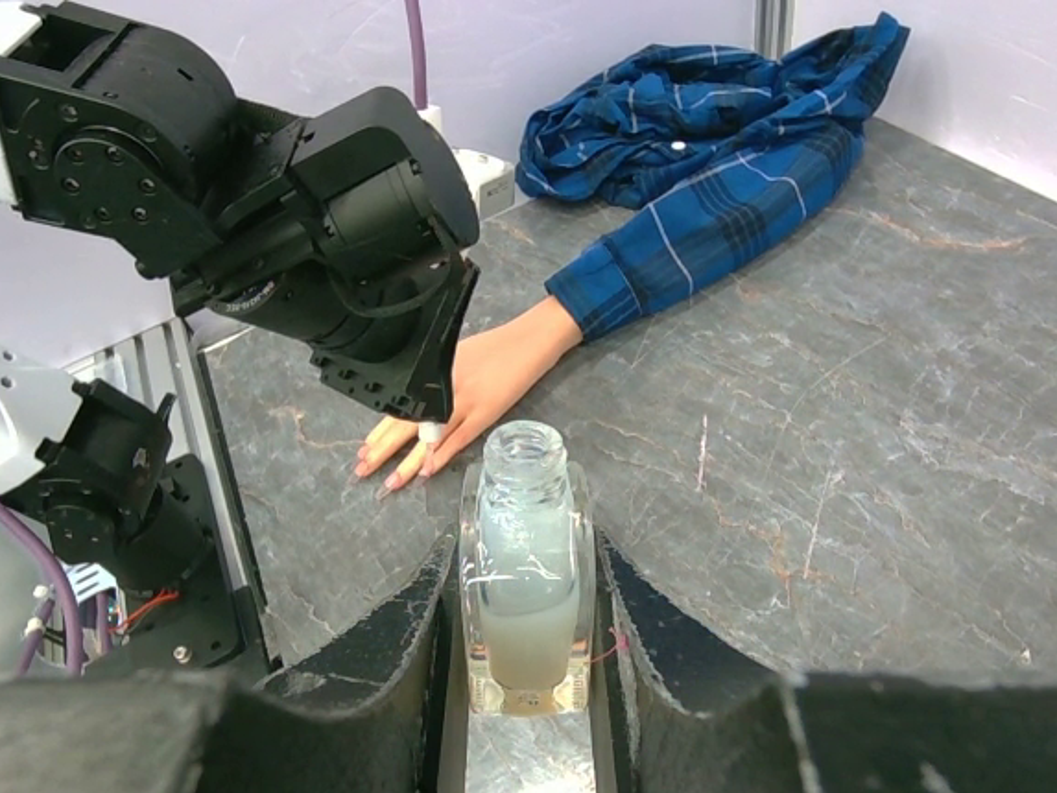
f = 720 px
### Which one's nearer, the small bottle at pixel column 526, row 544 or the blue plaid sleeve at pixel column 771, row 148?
It's the small bottle.

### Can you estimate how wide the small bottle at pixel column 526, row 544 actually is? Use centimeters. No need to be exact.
Something like 2 cm.

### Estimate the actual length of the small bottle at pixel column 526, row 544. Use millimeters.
Estimated 48 mm.

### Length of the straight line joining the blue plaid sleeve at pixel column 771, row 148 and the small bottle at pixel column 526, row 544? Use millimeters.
It's about 625 mm.

